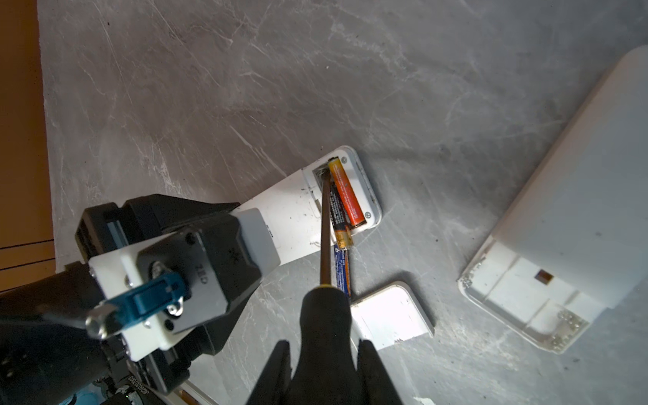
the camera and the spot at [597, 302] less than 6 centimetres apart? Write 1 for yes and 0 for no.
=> 0
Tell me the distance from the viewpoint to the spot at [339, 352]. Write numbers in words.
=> Eight centimetres
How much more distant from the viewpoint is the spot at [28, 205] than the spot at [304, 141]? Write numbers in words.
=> Twenty-five centimetres
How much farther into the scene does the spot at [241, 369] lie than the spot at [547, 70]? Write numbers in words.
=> Thirteen centimetres
